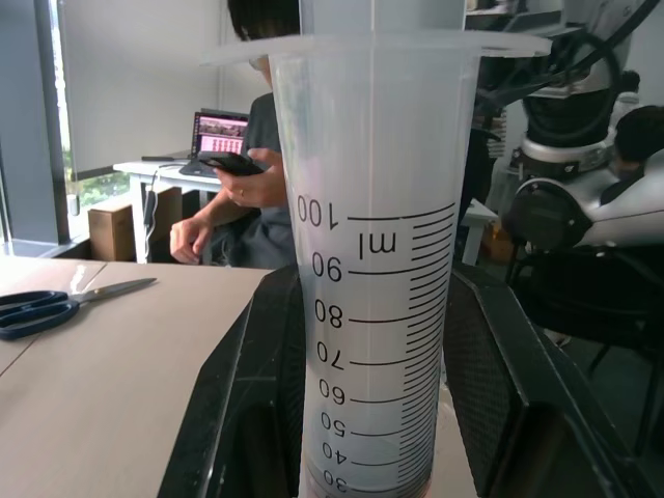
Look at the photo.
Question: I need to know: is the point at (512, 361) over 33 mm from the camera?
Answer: Yes

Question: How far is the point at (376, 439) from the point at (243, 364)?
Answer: The segment joining the point at (376, 439) and the point at (243, 364) has a length of 38 mm.

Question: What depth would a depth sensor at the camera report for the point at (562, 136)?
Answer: From the lens, the point at (562, 136) is about 315 mm away.

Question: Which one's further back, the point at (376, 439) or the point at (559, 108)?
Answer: From the camera's viewpoint, the farther of the point at (376, 439) and the point at (559, 108) is the point at (559, 108).

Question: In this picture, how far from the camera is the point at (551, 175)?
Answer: The point at (551, 175) has a depth from the camera of 336 mm.

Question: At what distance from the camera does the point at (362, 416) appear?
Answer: The distance from the camera to the point at (362, 416) comes out to 82 mm.

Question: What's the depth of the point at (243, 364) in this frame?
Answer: The scene depth at the point at (243, 364) is 63 mm.

